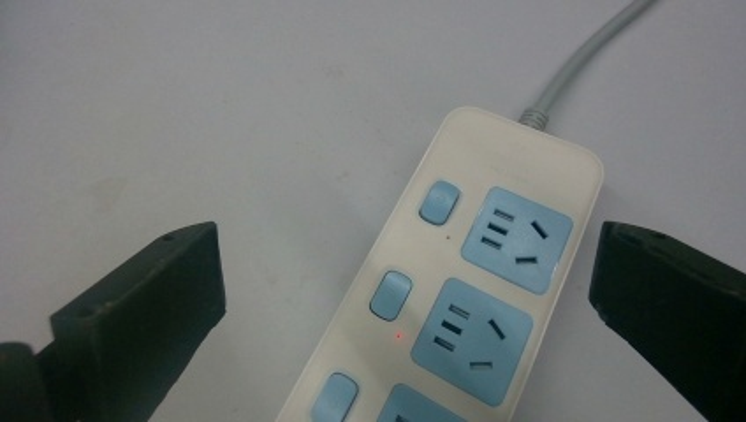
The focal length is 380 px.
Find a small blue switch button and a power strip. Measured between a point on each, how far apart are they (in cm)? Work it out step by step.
Small blue switch button: pixel (394, 285), depth ~ 14.5 cm
Power strip: pixel (423, 357), depth ~ 13.4 cm
Offset across the image ~ 2.5 cm
Depth offset = 14.5 - 13.4 = 1.1 cm
Distance = sqrt(offset across the image**2 + depth offset**2) = sqrt(2.5**2 + 1.1**2) = 2.7 cm
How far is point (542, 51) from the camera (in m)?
0.211
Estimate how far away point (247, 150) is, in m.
0.209
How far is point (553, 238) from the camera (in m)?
0.145
